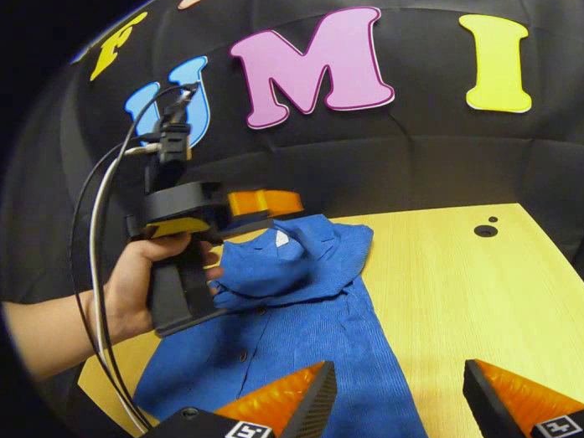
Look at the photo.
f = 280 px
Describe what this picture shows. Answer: A hand holds a black and orange gripper over a blue shirt on a light wooden table, with colorful letters on a black backdrop behind it and another gripper's orange fingers in the foreground.
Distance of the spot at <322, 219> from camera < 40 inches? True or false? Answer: True
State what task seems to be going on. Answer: Someone seems to be folding a blue shirt using hand-held grippers.
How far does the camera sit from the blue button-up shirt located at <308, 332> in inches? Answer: Estimated at 14.9 inches.
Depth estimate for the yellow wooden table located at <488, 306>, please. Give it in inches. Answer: Around 11.7 inches.
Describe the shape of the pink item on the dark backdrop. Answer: It is shaped like a capital letter M.
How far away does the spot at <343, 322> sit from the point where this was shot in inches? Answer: The camera is 14.7 inches from the spot at <343, 322>.
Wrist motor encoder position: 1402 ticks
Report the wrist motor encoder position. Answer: The wrist motor encoder reads 1402 ticks.
